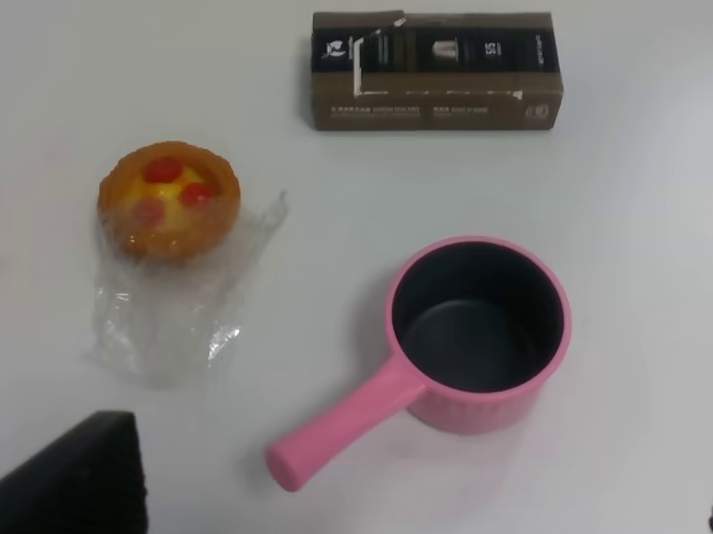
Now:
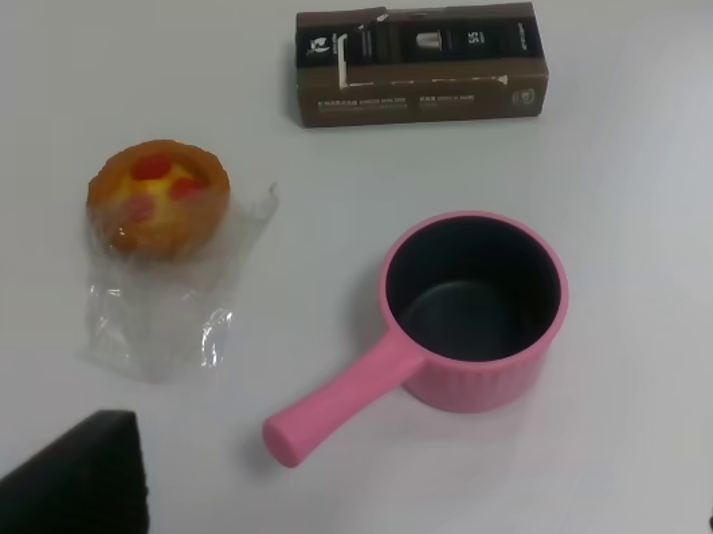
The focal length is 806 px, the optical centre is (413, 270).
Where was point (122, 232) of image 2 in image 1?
[133, 240]
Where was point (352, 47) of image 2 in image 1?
[368, 53]
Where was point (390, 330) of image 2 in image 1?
[393, 355]
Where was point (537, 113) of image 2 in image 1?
[550, 127]
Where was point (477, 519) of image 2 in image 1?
out of view
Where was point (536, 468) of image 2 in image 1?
[531, 494]
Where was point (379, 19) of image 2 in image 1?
[396, 24]
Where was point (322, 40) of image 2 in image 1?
[339, 44]
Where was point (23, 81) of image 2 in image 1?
[36, 68]
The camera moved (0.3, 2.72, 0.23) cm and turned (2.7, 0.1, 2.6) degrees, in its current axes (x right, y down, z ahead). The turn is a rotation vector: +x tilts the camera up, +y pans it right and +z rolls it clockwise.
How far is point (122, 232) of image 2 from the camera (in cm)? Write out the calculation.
In image 1: (133, 240)
Lens distortion: small
Corrected for the turn = (133, 240) rotated by (-2.7, -0.1, -2.6) degrees = (131, 291)
Parallax in y = 291 − 232 = 59 px
Pixels from centre = 291 − 270 = 21 px
Depth = (focal length × move down − pixels from centre × move ahead) ÷ parallax = (806 × 2.72 − 21 × 0.23) ÷ 59 = (2192.32 − 4.83) ÷ 59 = 2187.49 ÷ 59 = 37.1 cm
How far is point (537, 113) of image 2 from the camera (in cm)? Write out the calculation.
In image 1: (550, 127)
Lens distortion: small
Corrected for the turn = (550, 127) rotated by (-2.7, -0.1, -2.6) degrees = (542, 160)
Parallax in y = 160 − 113 = 47 px
Pixels from centre = 160 − 270 = -110 px
Depth = (focal length × move down − pixels from centre × move ahead) ÷ parallax = (806 × 2.72 − (-110) × 0.23) ÷ 47 = (2192.32 − (-25.3)) ÷ 47 = 2217.62 ÷ 47 = 47.2 cm
